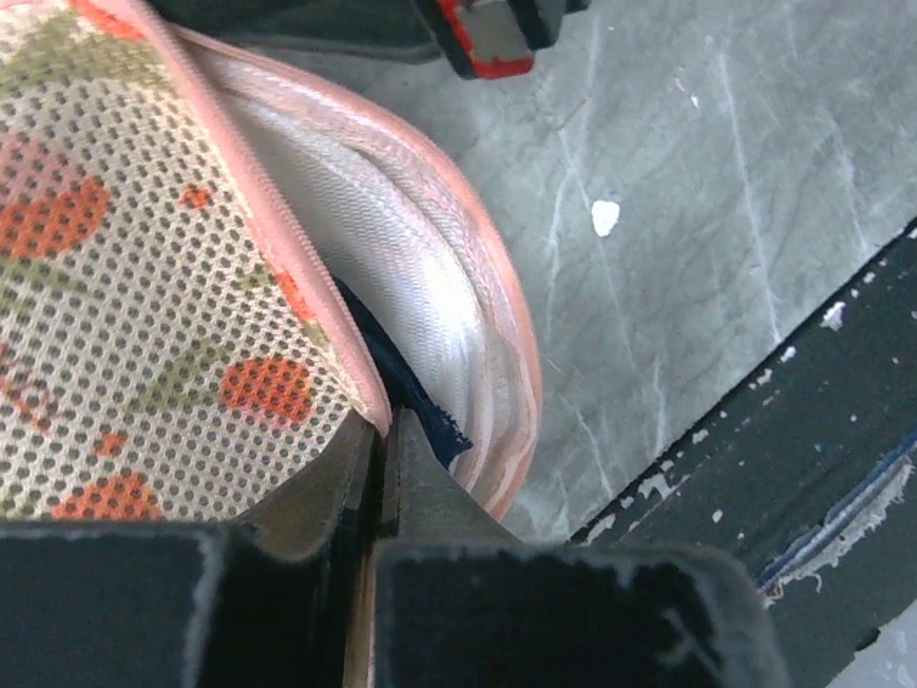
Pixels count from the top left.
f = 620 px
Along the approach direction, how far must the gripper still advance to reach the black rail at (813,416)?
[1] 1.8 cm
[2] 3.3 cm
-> 2
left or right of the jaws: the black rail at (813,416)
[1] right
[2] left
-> 1
